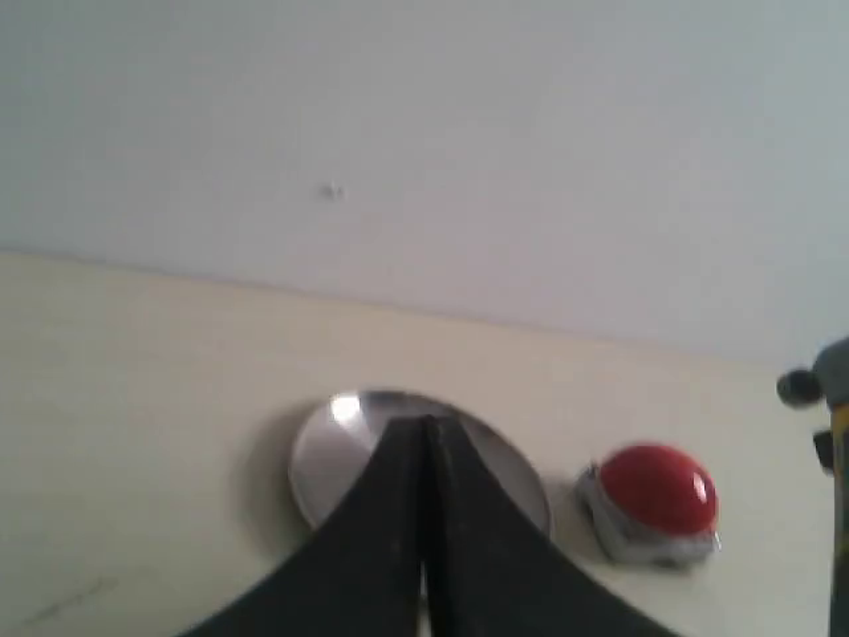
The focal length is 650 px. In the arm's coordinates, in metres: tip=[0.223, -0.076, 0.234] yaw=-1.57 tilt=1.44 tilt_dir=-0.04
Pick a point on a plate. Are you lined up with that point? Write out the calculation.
Plate: pixel (332, 443)
Going straight down, the gripper lands: below the picture
Error right in the picture ≈ 0.014 m
Error up in the picture ≈ 0.281 m
Picture right, in the arm's axes = (cos(yaw), sin(yaw)) = (cos(-1.57), sin(-1.57)) = (0.001, -1.000)
Picture up, in the arm's axes = (-sin(yaw), cos(yaw)) = (1.000, 0.001)
Move = error right × picture right + error up × picture up = 0.014 × (0.001, -1.000) + 0.281 × (1.000, 0.001) = (0.281, -0.014) m
Goal = tip + move = (0.223, -0.076) + (0.281, -0.014) = (0.504, -0.090) m
Length of the move = √(0.281² + (-0.014)²) = 0.281 m
Lined up (within 0.02 m)? 0.281 ≥ 0.02, so no
